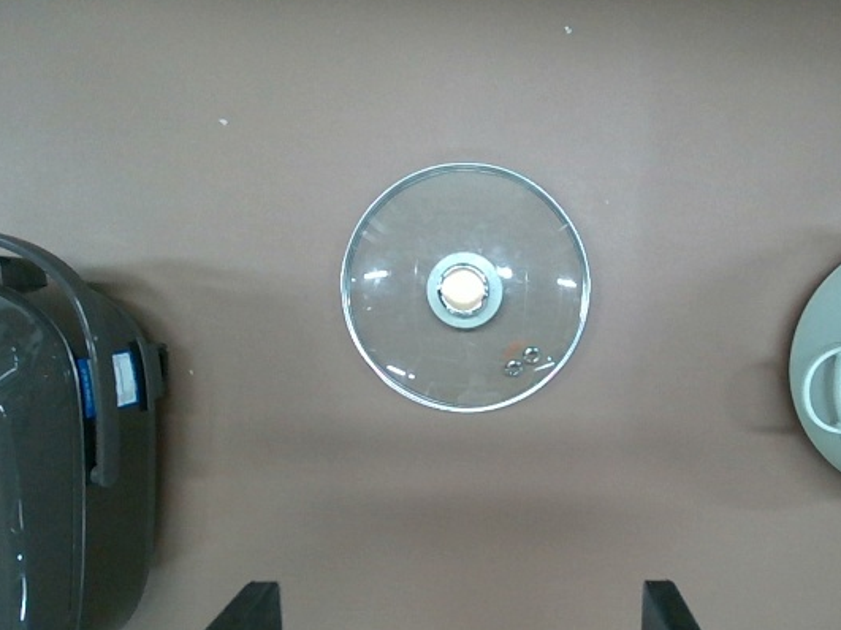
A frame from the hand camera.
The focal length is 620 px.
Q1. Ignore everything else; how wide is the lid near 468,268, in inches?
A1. 9.4 inches

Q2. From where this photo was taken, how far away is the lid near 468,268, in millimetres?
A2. 564 millimetres

